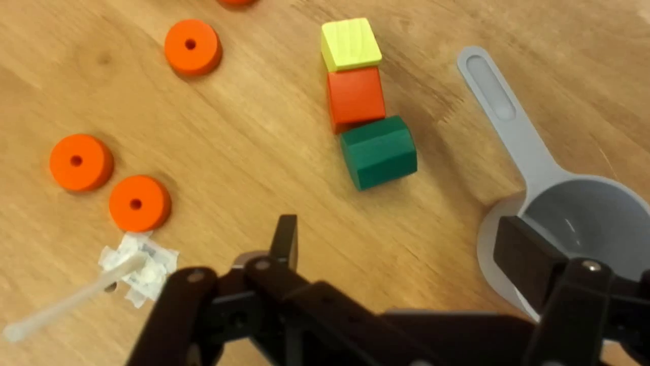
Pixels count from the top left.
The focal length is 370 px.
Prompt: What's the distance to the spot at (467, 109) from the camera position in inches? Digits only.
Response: 10.2

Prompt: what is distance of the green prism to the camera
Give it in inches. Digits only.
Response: 8.5

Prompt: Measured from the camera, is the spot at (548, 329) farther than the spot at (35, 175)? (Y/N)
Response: N

